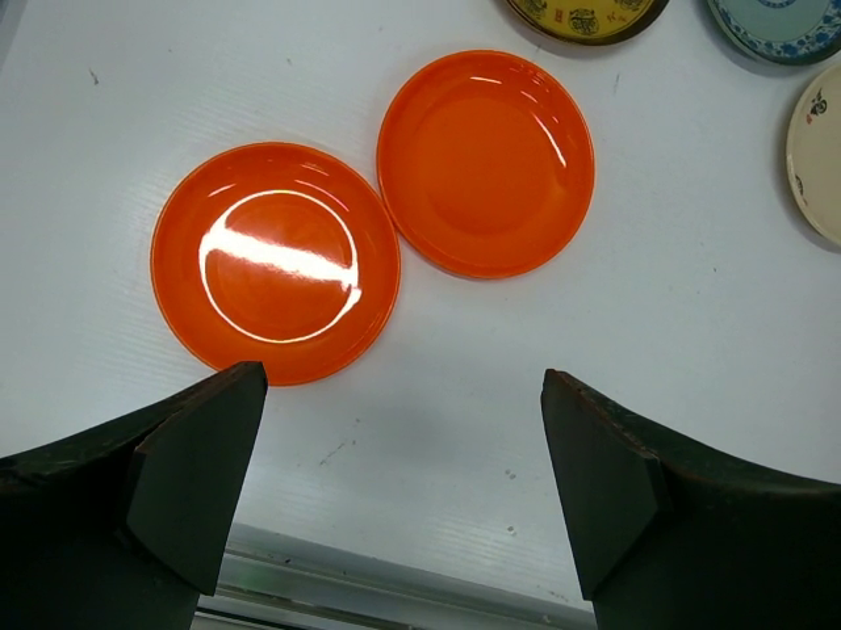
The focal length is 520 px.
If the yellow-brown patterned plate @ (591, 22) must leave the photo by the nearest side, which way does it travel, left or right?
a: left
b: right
b: right
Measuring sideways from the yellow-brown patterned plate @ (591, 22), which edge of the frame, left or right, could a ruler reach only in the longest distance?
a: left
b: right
a: left
